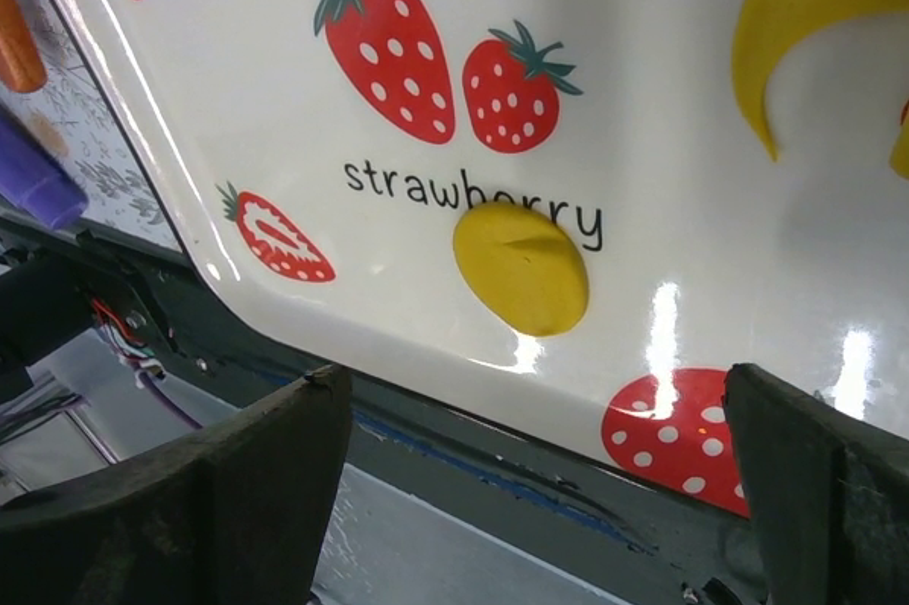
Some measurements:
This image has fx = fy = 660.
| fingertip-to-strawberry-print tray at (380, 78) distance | 11.8 cm. |
